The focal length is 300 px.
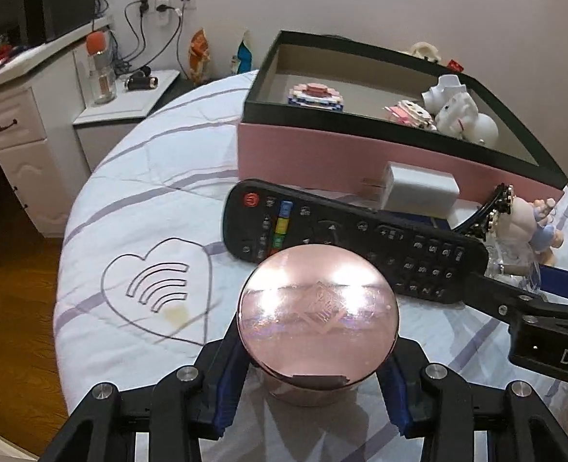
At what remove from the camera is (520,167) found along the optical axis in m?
0.175

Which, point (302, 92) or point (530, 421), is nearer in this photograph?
point (530, 421)

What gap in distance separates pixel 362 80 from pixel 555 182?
0.886 ft

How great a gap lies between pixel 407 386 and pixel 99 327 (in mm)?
140

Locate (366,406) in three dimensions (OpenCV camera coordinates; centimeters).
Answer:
(3.6, 7.9, 11.4)

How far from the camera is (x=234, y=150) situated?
22.7 centimetres

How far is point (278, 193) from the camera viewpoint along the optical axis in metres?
0.141

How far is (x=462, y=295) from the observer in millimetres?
144

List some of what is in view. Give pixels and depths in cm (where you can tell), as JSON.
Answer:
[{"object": "desk", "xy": [15, 113]}, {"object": "white nightstand", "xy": [121, 113], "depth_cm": 80.7}, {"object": "shiny pink lid", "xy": [317, 308], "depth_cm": 8.3}]

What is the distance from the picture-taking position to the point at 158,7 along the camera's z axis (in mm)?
813

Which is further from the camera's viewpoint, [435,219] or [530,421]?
[435,219]

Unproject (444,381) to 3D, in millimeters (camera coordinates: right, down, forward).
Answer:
(43, 41, 65)

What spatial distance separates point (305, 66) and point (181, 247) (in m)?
0.300

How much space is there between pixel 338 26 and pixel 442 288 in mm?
1141

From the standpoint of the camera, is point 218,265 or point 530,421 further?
point 218,265

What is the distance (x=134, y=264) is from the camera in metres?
0.151

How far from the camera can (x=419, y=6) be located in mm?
834

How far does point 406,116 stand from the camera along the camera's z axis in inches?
9.82
